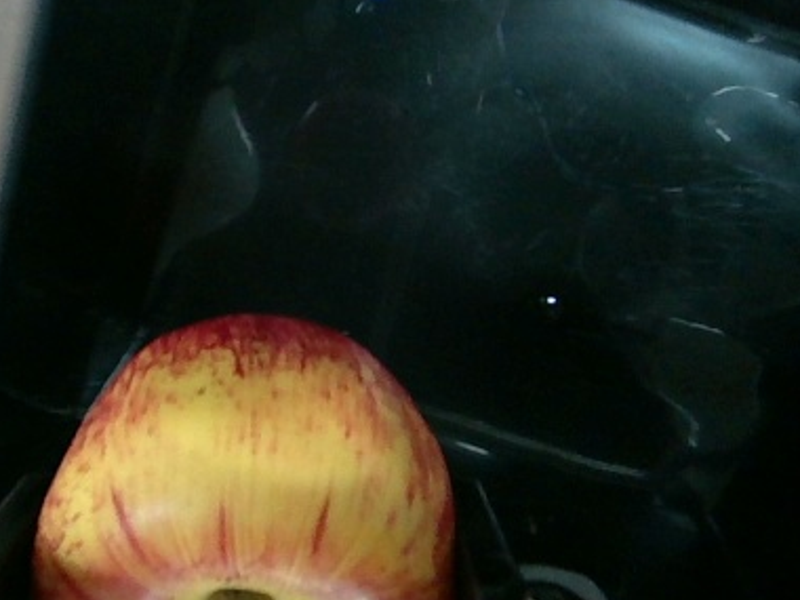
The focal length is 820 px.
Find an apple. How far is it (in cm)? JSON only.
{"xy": [243, 525], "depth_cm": 11.8}
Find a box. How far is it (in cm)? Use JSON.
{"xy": [527, 135], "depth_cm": 26.7}
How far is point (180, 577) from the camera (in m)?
0.119
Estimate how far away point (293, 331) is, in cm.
14.5
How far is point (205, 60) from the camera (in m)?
0.273
